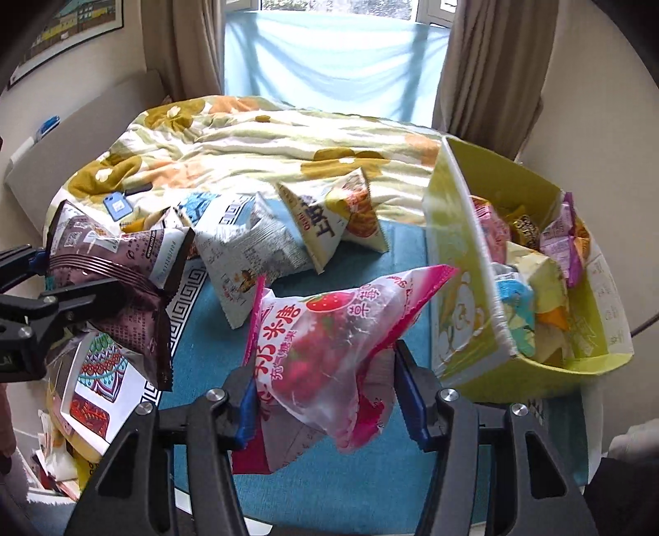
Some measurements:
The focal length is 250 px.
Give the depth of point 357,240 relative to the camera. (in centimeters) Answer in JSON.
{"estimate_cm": 28.1}

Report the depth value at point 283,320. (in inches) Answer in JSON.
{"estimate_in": 3.8}

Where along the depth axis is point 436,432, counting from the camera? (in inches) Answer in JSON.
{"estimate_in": 2.4}

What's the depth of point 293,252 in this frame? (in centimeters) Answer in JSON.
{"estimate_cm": 25.4}

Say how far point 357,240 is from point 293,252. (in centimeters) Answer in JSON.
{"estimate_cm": 7.5}

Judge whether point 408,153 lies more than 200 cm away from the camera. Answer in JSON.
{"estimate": false}

